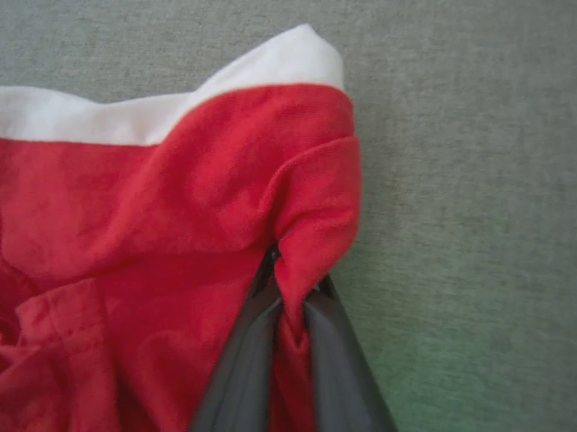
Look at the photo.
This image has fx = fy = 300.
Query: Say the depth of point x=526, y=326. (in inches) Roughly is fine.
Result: About 4in.
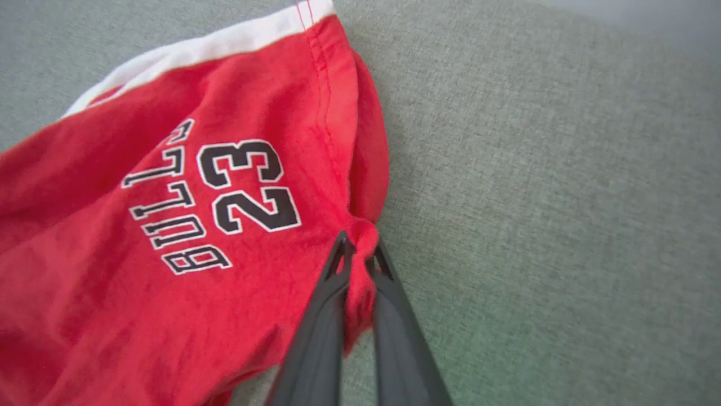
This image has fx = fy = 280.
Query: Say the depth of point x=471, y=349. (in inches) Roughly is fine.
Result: About 4in.
